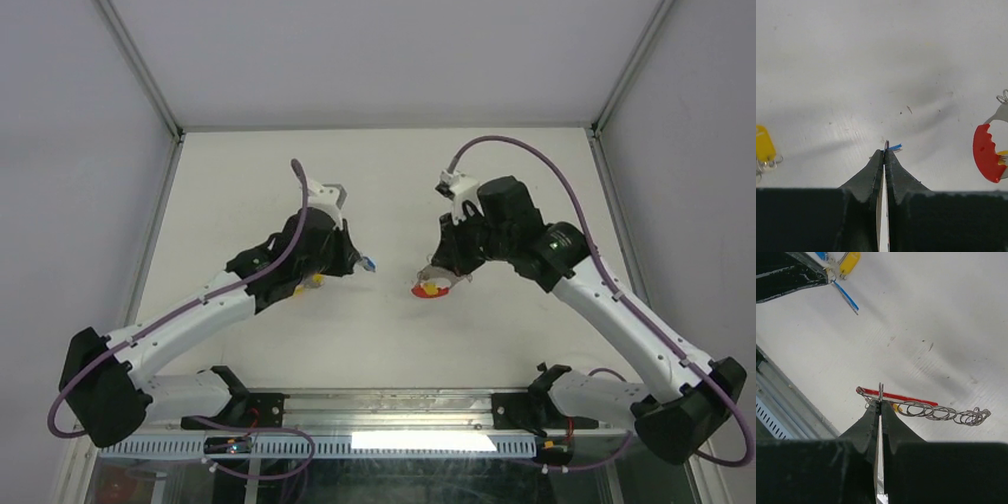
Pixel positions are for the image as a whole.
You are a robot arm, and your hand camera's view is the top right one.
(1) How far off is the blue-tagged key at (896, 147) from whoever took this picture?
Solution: about 0.322 m
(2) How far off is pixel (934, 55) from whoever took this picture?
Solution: about 0.353 m
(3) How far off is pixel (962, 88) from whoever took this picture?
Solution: about 0.369 m
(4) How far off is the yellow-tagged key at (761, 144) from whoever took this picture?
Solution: about 0.259 m
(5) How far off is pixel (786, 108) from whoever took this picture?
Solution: about 0.275 m
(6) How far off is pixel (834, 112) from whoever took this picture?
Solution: about 0.295 m
